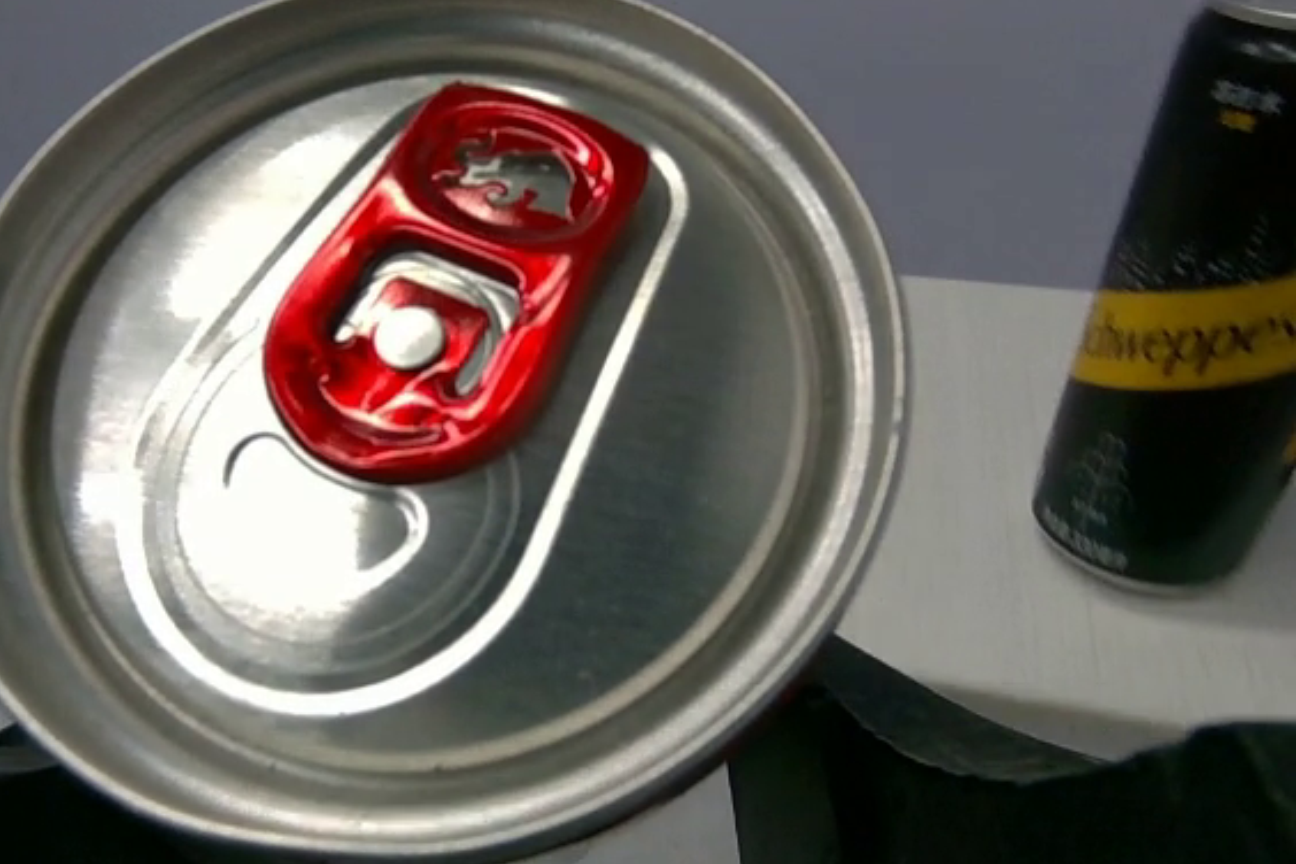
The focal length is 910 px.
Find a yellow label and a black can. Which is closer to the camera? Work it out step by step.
Yellow label: at (1216, 336), depth: about 19.9 cm
Black can: at (1166, 469), depth: about 22.3 cm
Depths: 19.9 < 22.3
Answer: yellow label
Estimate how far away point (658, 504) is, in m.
0.075
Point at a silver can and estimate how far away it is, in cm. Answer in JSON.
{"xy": [410, 440], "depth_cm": 7.4}
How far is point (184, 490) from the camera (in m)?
0.076
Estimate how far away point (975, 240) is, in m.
0.524
